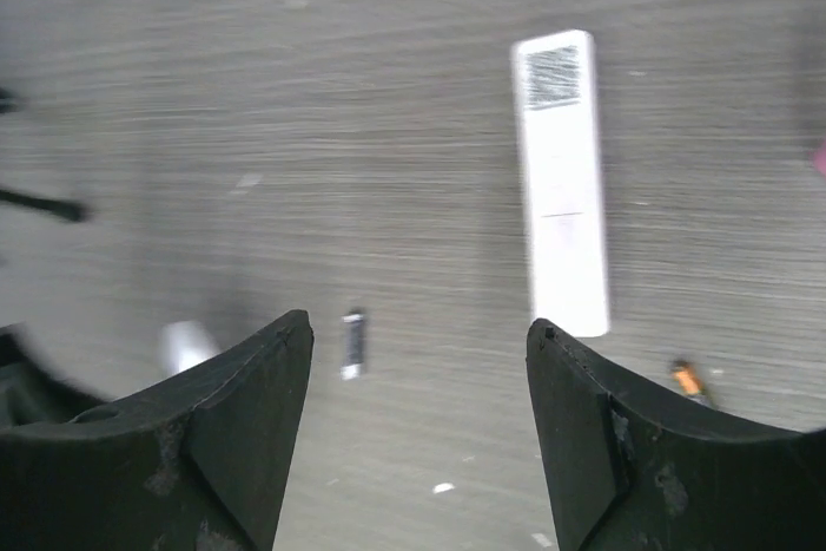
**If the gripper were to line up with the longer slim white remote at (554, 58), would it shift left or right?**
right

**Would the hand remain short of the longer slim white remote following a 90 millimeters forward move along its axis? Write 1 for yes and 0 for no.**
1

